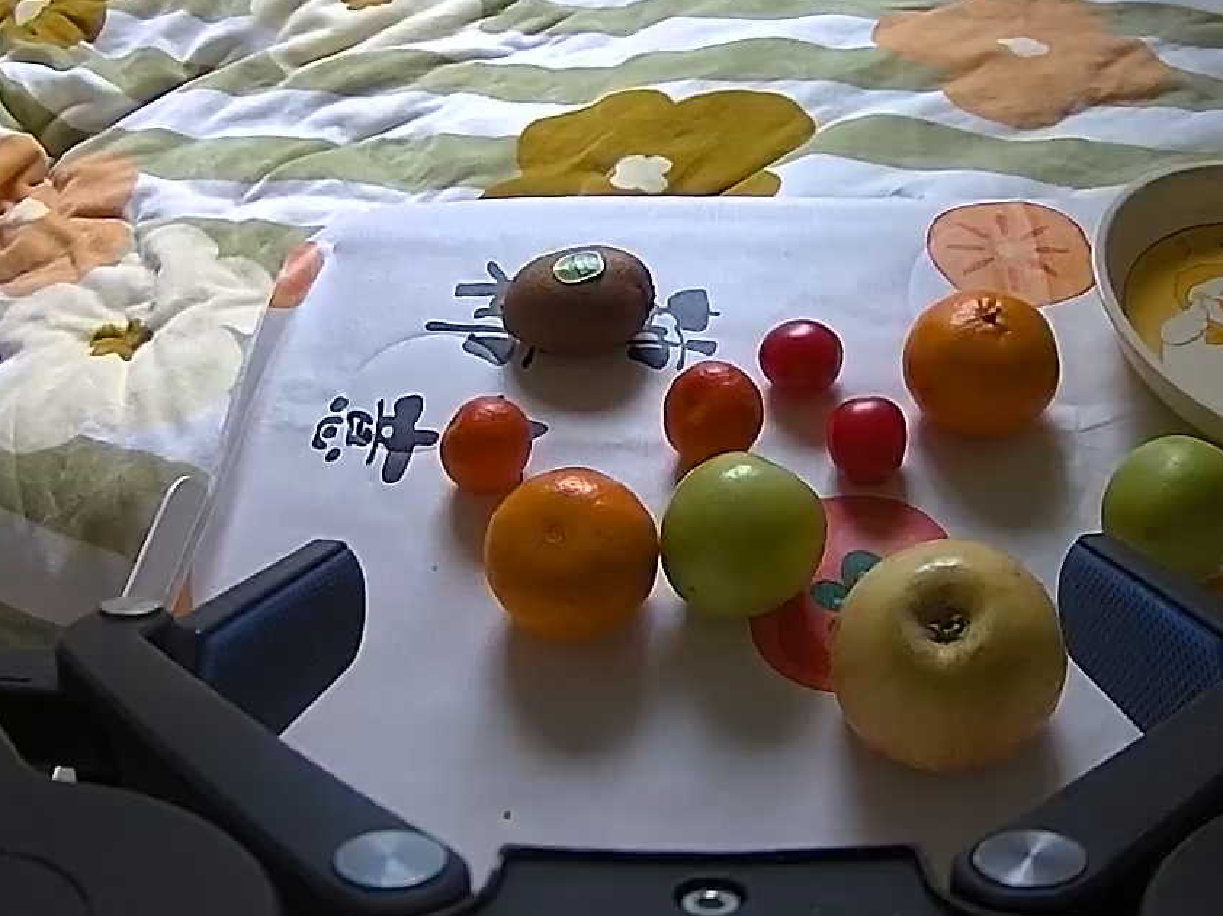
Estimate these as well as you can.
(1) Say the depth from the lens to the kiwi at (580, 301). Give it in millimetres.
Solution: 454 millimetres
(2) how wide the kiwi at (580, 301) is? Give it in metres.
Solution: 0.045 metres
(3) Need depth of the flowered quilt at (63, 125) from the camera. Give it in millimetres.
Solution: 1008 millimetres
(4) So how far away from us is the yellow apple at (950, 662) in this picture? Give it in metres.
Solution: 0.291 metres
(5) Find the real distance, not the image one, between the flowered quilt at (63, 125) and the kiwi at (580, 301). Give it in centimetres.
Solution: 86.9 centimetres
